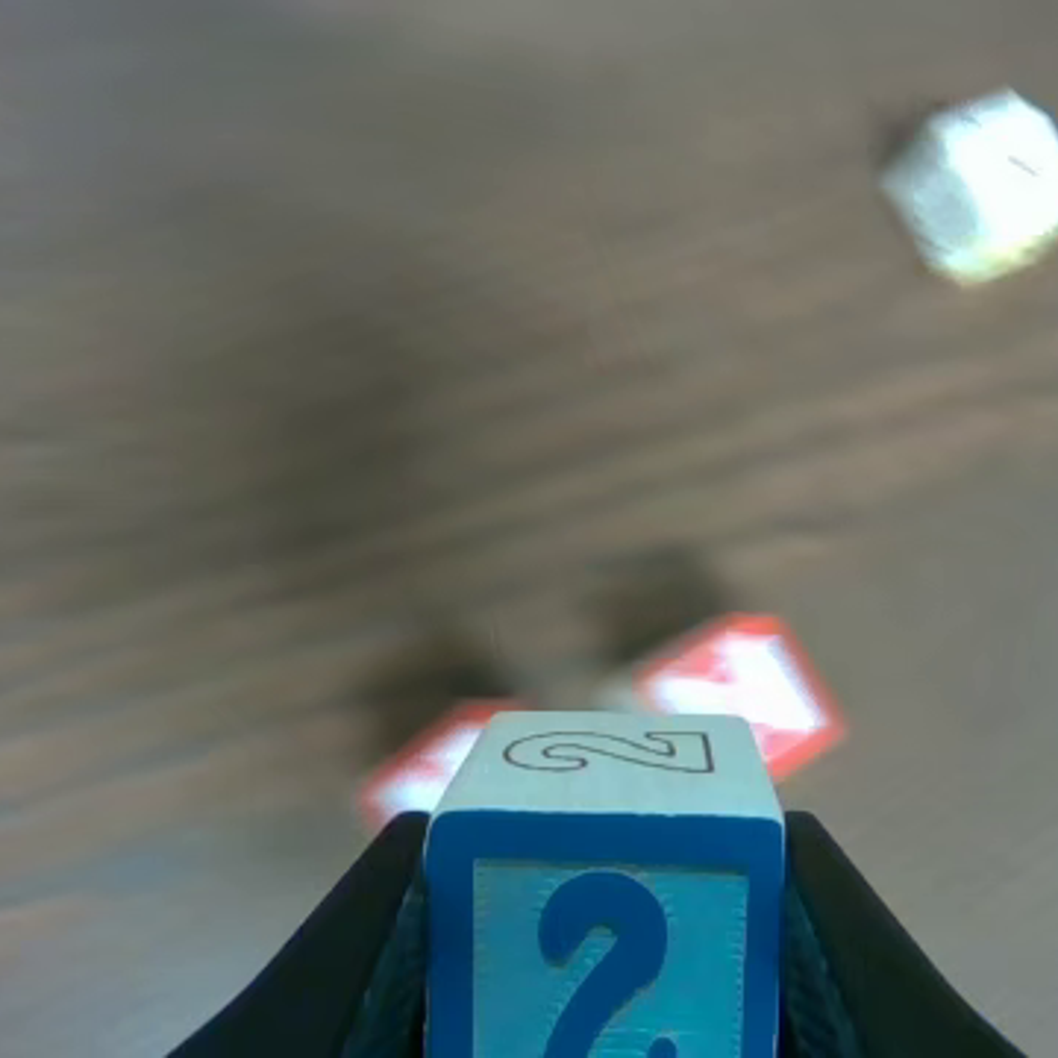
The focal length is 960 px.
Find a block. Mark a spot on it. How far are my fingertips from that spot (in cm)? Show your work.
Where the fingertips would meet: at (582, 868), depth: about 9.5 cm
Block: at (606, 836), depth: about 7.8 cm
Forward = object depth - fingertip depth = 7.8 - 9.5 = -1.7 cm
Right of the fingertips: about 0.2 cm
Down from the fingertips: about -0.9 cm
Total distance = sqrt(forward^2 + right^2 + down^2) = sqrt((-1.7)^2 + 0.2^2 + (-0.9)^2) = 1.9 cm
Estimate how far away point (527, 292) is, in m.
0.24
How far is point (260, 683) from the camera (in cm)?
20.6
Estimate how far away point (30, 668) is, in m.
0.20
